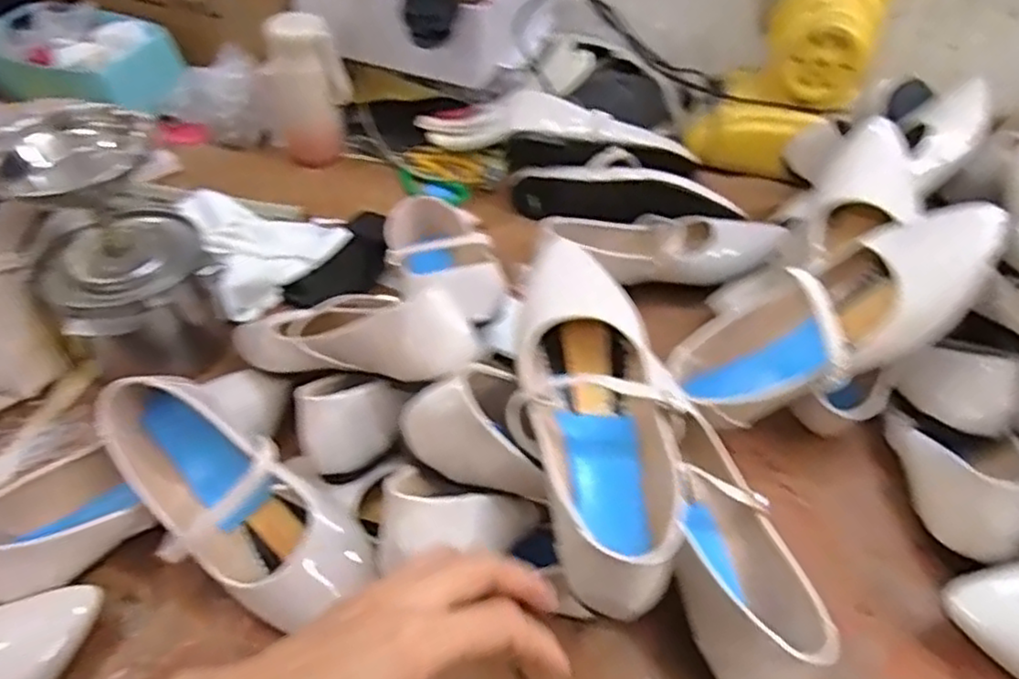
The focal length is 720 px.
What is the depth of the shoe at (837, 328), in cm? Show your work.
Opposite edges: (667, 368), (1007, 228)
Physical size across the view ≈ 28.0 cm
Size in pixels = √((1007 - 667)² + (368 - 228)²) = 368 px
Depth = focal length · physical size / size in pixels = 720 · 28.0 / 368 = 54.8 cm
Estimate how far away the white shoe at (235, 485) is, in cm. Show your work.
Opposite edges: (122, 378), (291, 633)
Physical size across the view ≈ 21.5 cm
Size in pixels = √((291 - 122)² + (633 - 378)²) = 306 px
Depth = focal length · physical size / size in pixels = 720 · 21.5 / 306 = 50.6 cm
